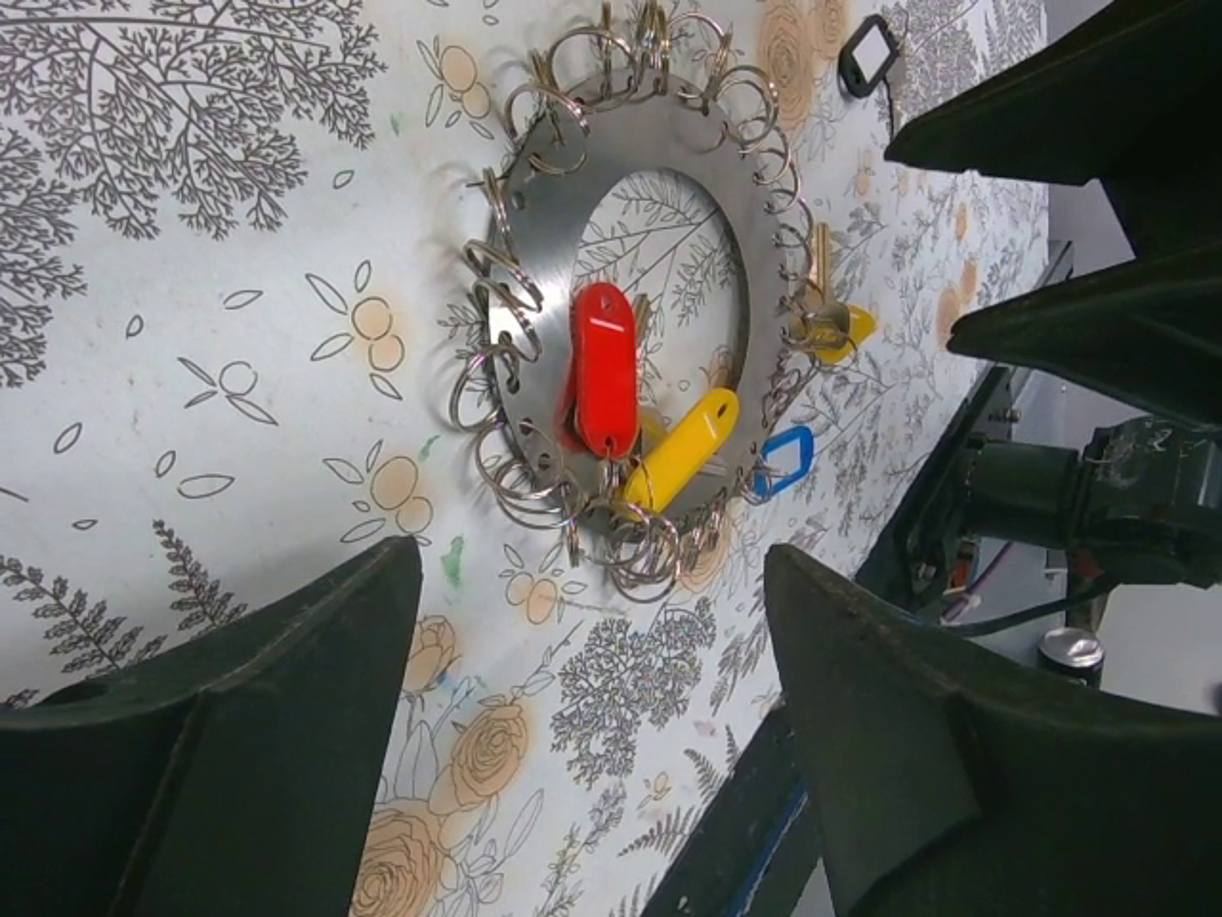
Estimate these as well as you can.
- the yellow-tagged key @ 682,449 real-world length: 4.7 cm
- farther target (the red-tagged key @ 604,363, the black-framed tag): The black-framed tag
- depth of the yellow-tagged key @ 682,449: 21.9 cm
